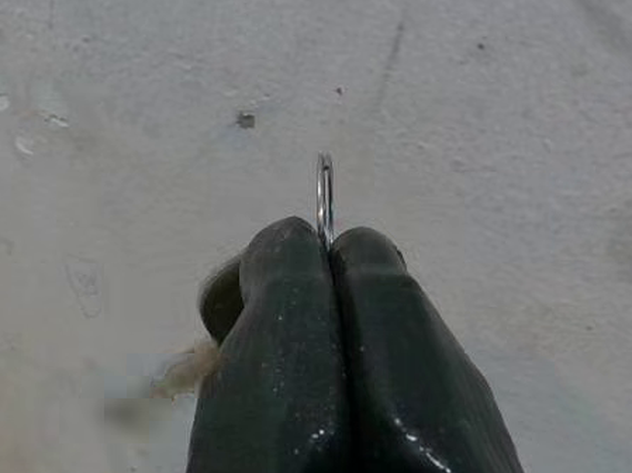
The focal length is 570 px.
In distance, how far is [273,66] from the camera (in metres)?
0.24

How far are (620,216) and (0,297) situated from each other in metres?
0.37

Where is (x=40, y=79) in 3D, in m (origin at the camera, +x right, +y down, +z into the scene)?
(-0.145, -0.082, 0.292)

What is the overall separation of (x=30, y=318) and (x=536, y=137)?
333mm

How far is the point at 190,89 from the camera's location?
0.843 ft

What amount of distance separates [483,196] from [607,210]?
4.2cm

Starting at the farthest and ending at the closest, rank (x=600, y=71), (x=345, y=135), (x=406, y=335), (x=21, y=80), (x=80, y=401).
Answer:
(x=80, y=401) > (x=21, y=80) > (x=345, y=135) > (x=600, y=71) > (x=406, y=335)

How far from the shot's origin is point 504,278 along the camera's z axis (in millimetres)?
233

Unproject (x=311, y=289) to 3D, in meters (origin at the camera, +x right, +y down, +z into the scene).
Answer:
(-0.001, 0.007, 0.073)

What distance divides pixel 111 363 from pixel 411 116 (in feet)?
0.82

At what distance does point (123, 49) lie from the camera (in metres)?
0.26

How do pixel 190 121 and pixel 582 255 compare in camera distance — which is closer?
pixel 582 255

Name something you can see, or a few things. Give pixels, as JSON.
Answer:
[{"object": "thin metal key ring", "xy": [325, 193]}]

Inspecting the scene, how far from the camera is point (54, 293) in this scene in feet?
1.16

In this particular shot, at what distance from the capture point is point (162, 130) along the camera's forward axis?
27.2 cm

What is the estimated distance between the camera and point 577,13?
0.622ft

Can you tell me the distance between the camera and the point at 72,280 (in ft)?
1.12

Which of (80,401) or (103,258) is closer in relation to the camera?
(103,258)
